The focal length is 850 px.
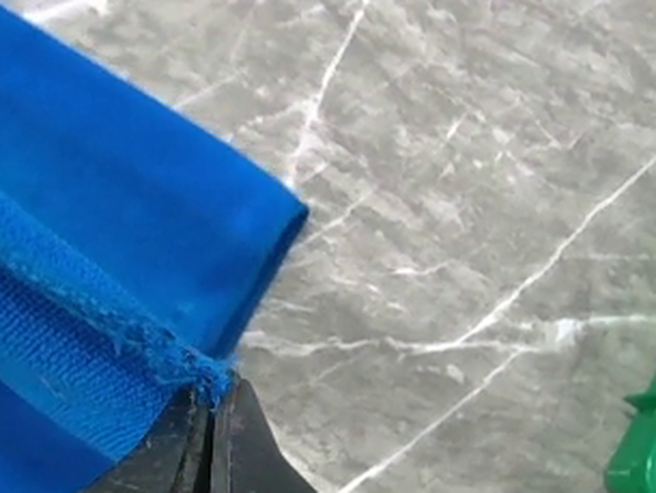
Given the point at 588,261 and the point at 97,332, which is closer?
the point at 97,332

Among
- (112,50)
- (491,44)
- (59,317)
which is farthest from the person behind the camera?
(491,44)

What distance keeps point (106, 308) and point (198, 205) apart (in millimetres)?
215

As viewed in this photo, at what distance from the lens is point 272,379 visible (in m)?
0.361

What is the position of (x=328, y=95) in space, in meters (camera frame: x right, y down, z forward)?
(-0.001, -0.070, 0.403)

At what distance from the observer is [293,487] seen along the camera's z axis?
93 millimetres

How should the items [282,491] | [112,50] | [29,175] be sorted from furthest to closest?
[112,50] > [29,175] > [282,491]

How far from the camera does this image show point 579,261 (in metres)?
0.402

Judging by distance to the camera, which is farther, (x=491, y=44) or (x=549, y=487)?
(x=491, y=44)

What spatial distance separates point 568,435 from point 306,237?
144mm

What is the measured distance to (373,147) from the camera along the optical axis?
1.313 ft

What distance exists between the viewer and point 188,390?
0.439 feet

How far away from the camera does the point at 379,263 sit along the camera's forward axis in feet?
1.261

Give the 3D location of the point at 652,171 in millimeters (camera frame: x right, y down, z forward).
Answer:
(154, -35, 423)

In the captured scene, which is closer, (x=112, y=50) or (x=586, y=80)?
(x=112, y=50)

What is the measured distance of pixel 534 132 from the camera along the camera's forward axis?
41.7 centimetres

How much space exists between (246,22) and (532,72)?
0.462 ft

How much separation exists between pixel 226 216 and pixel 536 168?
0.149m

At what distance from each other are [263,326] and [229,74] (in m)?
0.120

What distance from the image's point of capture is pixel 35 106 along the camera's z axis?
37.0 centimetres

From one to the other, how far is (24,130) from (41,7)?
6.6 cm

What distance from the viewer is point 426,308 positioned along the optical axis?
382 mm

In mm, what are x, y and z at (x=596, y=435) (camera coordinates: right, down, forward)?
(118, 84, 380)
